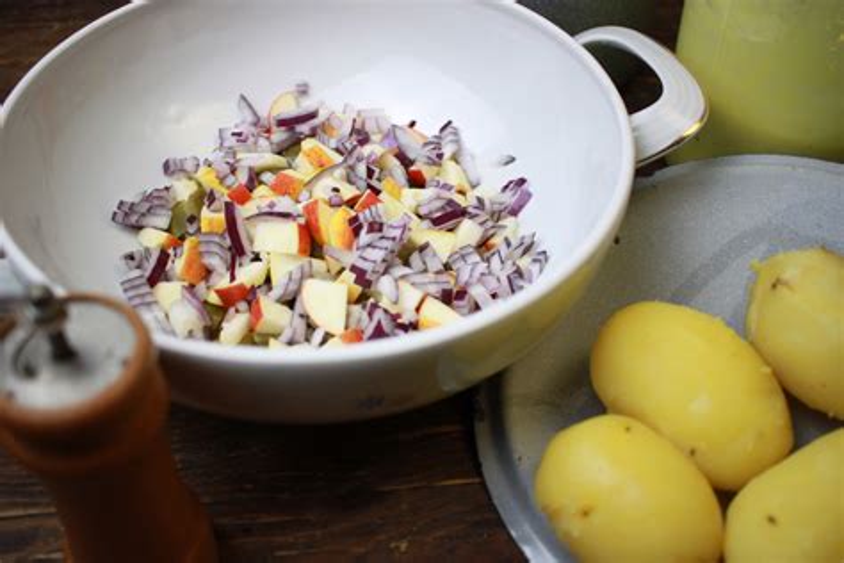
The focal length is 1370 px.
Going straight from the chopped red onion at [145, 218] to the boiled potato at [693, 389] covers 9 inches.
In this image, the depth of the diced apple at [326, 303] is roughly 19 inches.
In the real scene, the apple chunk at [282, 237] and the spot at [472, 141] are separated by 4 inches, point to point.
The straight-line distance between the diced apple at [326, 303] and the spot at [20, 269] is 4 inches.
